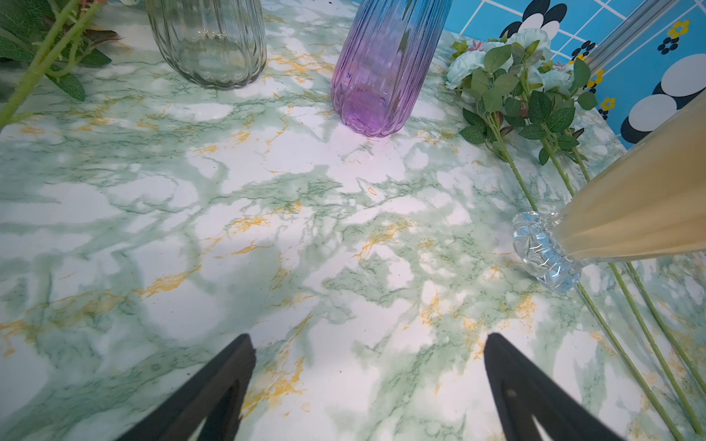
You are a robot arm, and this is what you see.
Tell me which of point (323, 71) and the vase at (630, 198) sits nearer to the lens.
The vase at (630, 198).
Please compute the straight-line distance between point (440, 351) and point (113, 388). [inches] A rough figure will do.
9 inches.
Checking: how far is point (572, 318) from my camera right now? [inches] A rough figure will do.
12 inches.
Guess how far point (113, 388) is from the lens. [inches] A rough figure will do.
6 inches.
